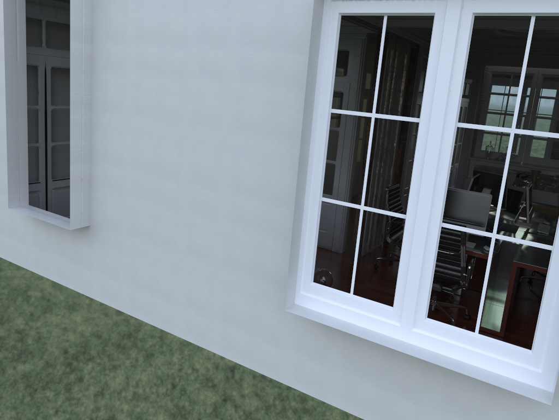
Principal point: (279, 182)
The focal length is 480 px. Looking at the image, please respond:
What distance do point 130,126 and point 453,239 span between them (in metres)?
2.95

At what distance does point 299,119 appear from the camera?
314 cm

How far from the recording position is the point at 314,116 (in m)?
2.93

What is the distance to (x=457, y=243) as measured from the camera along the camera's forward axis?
4289mm

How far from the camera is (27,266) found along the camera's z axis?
5.02 m

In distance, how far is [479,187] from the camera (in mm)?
6334

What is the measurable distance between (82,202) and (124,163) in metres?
0.59

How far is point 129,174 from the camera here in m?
4.05

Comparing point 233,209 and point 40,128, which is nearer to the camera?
point 233,209

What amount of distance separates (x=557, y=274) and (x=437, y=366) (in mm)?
916

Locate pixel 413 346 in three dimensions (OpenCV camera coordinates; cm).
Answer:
(77, 93, 276)

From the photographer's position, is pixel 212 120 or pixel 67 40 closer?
pixel 212 120

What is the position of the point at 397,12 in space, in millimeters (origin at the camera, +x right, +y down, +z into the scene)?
(636, -921, 2613)

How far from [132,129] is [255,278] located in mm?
1589

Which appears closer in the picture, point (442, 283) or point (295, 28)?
point (295, 28)

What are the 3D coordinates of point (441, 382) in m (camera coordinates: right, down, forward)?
(0.96, 1.18, 2.86)

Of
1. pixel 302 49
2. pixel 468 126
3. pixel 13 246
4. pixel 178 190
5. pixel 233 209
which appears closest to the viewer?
pixel 468 126

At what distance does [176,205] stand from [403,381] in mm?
2066

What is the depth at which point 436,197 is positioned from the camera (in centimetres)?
263

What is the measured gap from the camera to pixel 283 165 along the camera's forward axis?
10.7ft

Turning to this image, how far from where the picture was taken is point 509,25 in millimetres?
4480

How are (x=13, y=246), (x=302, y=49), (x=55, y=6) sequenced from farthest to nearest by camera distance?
(x=55, y=6) → (x=13, y=246) → (x=302, y=49)

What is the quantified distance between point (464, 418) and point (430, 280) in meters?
0.86
